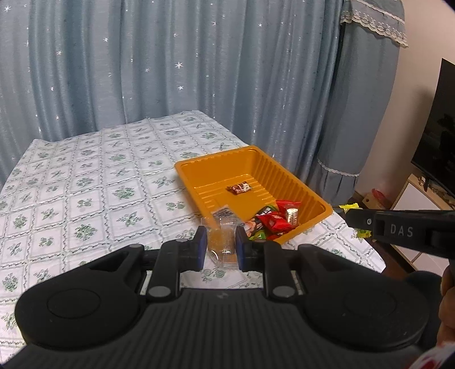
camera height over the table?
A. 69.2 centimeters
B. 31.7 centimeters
B. 31.7 centimeters
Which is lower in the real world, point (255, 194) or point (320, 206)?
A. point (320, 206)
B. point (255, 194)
B. point (255, 194)
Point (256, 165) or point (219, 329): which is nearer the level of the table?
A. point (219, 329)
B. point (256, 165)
B. point (256, 165)
